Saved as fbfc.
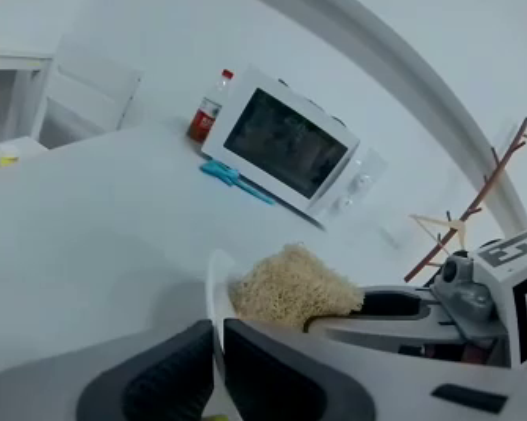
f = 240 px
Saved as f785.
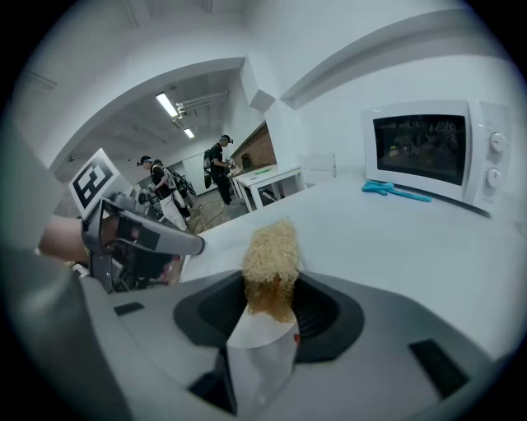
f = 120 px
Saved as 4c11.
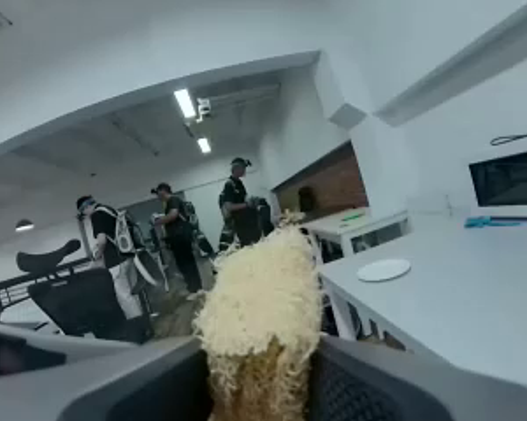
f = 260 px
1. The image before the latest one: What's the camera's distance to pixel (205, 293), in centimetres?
6.1 cm.
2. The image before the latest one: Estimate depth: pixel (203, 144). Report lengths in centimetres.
444.5 cm.
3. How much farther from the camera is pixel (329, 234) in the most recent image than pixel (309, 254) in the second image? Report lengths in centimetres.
153.7 cm.
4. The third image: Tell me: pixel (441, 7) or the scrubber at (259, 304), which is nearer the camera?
The scrubber at (259, 304).
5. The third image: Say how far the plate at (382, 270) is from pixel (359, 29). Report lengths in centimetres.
180.9 cm.
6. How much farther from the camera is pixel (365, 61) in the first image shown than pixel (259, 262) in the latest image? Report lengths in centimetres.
80.1 cm.
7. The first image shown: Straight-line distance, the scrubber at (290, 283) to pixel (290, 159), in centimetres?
44.9 cm.
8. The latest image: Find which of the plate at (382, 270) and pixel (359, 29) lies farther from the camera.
Pixel (359, 29).
